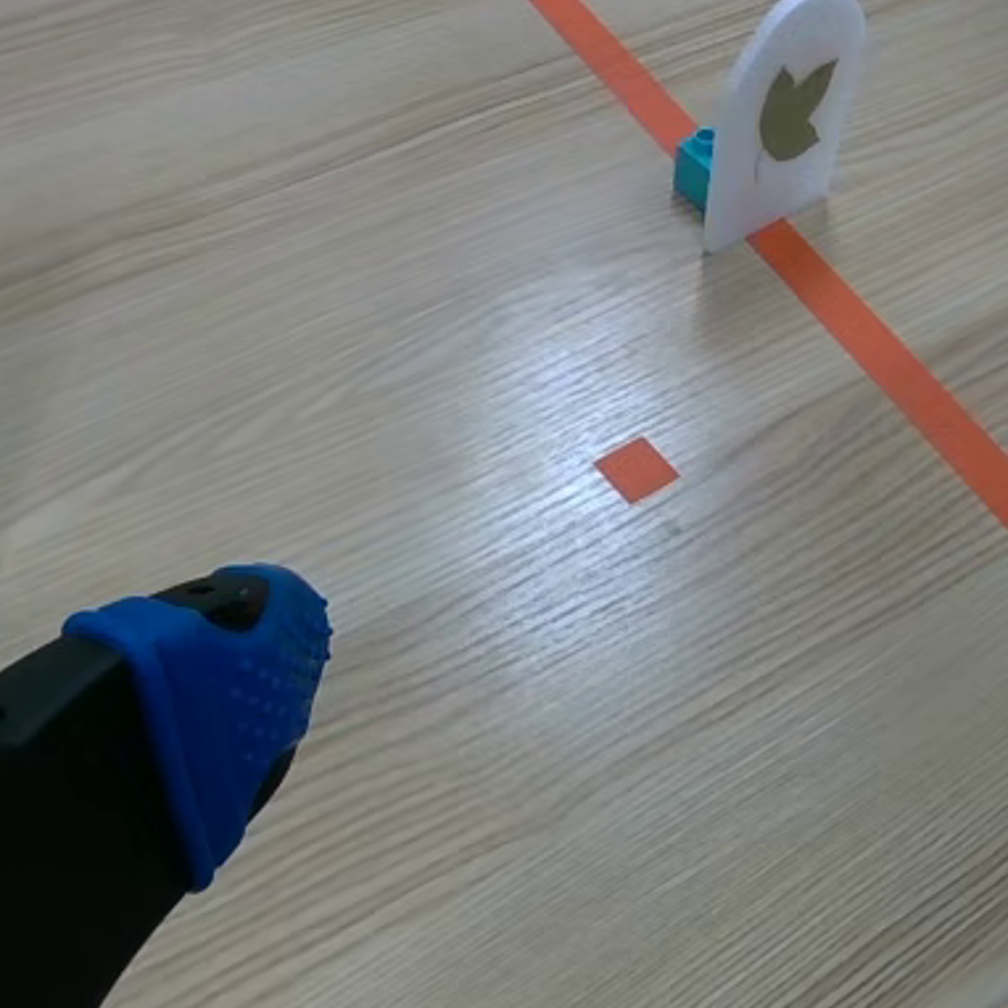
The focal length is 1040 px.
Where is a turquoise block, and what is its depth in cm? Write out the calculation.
Position in the image: (695, 167)
Opposite edges: (688, 206), (696, 132)
Apparent span = √((696 − 688)² + (206 − 132)²) = 74 px
Actual span ≈ 2.6 cm
Depth = focal length × actual span ÷ apparent span = 1040 × 2.6 ÷ 74 = 36.5 cm
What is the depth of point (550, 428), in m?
0.339
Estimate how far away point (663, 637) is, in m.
0.307
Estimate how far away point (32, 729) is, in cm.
7.4
